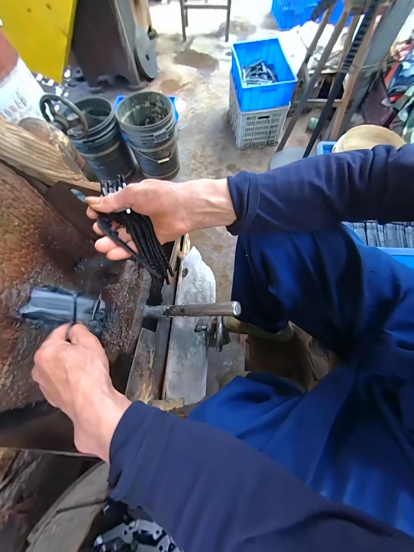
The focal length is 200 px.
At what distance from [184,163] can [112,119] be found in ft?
1.907

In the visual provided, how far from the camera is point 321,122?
1424 millimetres

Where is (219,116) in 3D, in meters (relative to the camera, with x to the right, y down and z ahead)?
(0.124, -1.563, 1.991)

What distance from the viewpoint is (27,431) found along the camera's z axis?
0.329 metres

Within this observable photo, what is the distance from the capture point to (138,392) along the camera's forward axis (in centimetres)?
31.5

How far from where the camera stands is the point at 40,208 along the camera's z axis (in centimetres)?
42.4

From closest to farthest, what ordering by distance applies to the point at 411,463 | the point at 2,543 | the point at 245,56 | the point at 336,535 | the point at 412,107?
the point at 336,535 → the point at 411,463 → the point at 2,543 → the point at 412,107 → the point at 245,56

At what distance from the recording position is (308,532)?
14.3 cm

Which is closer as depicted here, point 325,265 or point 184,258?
point 325,265

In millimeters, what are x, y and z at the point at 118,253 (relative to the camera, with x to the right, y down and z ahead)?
(-116, -30, 266)

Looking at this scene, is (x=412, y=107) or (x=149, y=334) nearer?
(x=149, y=334)

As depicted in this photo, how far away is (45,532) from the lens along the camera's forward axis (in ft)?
0.958

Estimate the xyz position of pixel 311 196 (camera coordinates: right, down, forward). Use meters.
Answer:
(0.131, -0.100, 0.255)

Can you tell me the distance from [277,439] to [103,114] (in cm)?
200.7

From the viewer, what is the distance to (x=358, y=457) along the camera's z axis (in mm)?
242

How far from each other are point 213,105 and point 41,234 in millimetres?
2312

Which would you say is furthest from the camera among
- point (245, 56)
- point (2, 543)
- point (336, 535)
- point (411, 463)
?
point (245, 56)

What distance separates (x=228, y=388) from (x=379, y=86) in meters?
1.908

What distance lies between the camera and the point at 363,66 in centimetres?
112.9

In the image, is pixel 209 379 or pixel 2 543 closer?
pixel 2 543

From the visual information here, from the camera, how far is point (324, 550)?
13.4 cm

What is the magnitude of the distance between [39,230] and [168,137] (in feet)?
3.957

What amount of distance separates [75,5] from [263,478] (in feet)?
9.479
